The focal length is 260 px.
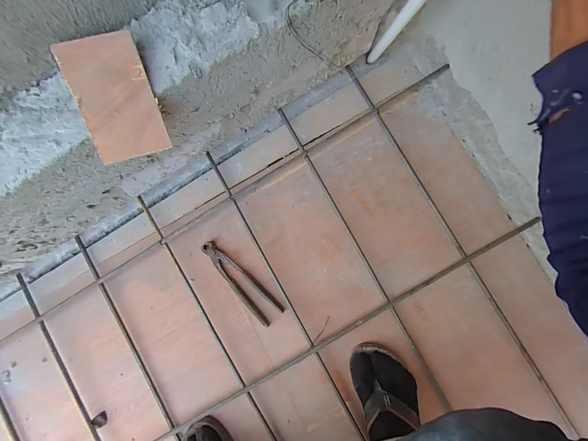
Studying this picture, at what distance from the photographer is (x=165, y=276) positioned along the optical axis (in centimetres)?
58.3

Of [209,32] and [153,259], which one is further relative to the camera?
[153,259]

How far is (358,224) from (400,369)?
298 millimetres

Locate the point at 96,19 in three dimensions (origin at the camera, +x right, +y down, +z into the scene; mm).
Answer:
(-222, -226, 297)

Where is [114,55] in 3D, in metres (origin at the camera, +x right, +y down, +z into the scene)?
(-0.199, -0.184, 0.294)

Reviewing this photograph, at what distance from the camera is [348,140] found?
22.55 inches

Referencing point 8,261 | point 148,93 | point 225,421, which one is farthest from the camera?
point 225,421

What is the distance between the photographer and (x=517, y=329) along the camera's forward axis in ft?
1.67

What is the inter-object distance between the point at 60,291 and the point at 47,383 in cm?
20.1

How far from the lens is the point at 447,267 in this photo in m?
0.53

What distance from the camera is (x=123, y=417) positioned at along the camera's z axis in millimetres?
570

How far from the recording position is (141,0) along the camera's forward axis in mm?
305

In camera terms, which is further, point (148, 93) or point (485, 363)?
point (485, 363)

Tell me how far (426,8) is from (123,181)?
0.61 meters

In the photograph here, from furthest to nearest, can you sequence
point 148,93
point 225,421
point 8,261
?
point 225,421 > point 8,261 > point 148,93

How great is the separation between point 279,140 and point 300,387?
531 millimetres

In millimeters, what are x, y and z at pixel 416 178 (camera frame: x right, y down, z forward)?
(248, -85, 535)

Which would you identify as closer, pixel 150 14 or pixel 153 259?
pixel 150 14

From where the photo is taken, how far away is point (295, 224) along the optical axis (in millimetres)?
577

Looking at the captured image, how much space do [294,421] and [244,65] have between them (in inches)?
26.15

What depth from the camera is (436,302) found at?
543 mm

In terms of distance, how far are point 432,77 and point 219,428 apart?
0.86 meters

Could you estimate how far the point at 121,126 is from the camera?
0.32 metres
